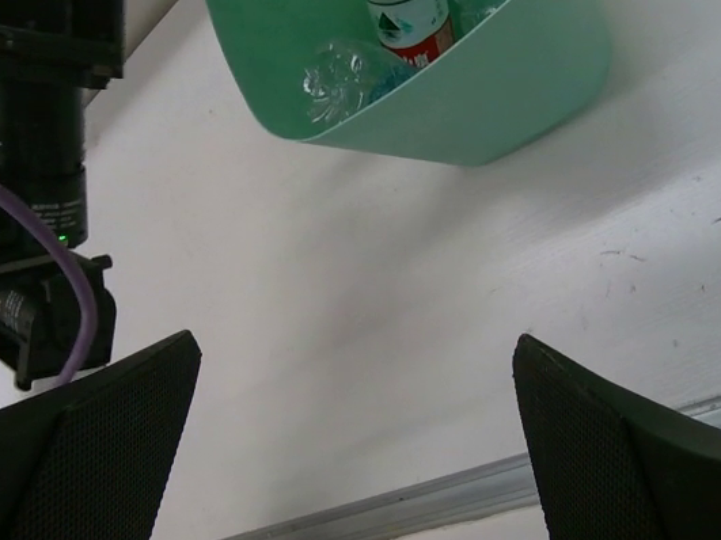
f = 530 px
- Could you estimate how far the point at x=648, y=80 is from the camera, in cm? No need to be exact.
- It's roughly 44 cm from the lens.
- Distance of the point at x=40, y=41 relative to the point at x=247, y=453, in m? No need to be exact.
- Roughly 0.58 m.
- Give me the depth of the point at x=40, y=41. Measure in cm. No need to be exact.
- Estimated at 27 cm.
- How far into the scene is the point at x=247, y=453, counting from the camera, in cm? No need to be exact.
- It's 72 cm away.
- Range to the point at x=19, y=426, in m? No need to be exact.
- It's about 0.08 m away.
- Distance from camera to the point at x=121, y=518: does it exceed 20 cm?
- Nope
